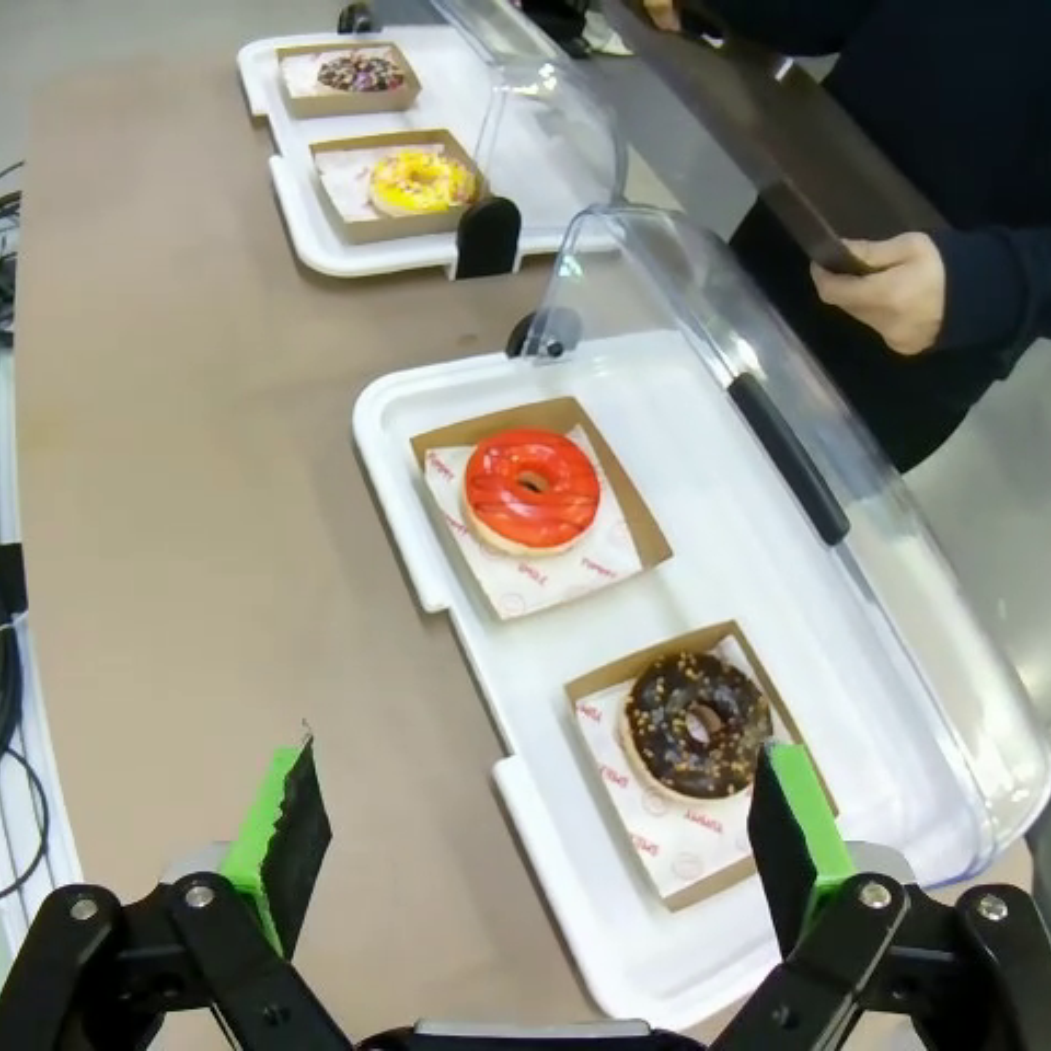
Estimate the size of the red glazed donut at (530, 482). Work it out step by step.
Real size ≈ 8.7 cm
Edges: (465, 492), (598, 492)
Size in pixels = 598 - 465 = 133 px
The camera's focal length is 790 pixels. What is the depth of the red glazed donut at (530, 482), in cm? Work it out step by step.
Distance from the camera = focal length * real size / size in pixels = 790 * 8.7 / 133 = 51.7 cm
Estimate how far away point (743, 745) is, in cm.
44.3
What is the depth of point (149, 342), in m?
0.551
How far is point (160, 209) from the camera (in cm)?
62.9
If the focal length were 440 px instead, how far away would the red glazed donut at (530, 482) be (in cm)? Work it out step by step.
Distance from the camera = focal length * real size / size in pixels = 440 * 8.7 / 133 = 28.8 cm
